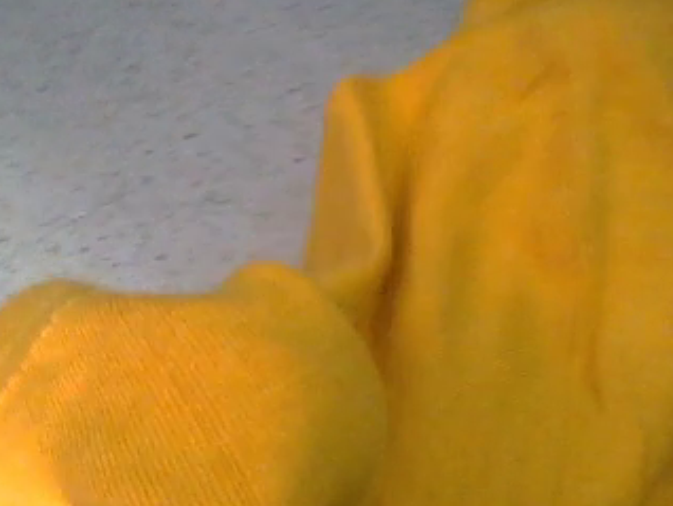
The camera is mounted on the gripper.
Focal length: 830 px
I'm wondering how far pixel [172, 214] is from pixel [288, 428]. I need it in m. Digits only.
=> 0.275
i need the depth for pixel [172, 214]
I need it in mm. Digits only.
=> 340
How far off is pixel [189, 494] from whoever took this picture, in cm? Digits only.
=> 7.1
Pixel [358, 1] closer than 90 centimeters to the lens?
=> Yep
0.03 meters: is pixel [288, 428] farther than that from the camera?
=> Yep
